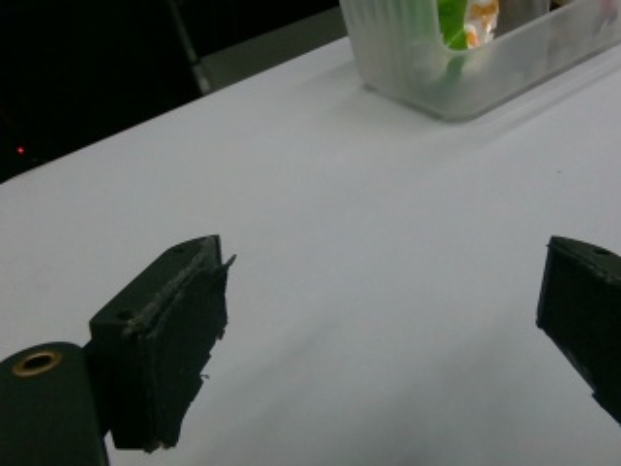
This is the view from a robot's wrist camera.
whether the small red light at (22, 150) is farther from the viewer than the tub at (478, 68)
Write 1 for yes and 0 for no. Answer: 1
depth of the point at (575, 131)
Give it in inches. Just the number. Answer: 10
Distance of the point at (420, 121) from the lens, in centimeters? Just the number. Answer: 30
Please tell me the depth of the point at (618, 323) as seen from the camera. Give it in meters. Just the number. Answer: 0.07
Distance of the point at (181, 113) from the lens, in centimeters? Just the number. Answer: 41
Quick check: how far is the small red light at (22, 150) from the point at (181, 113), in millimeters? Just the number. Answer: 1339
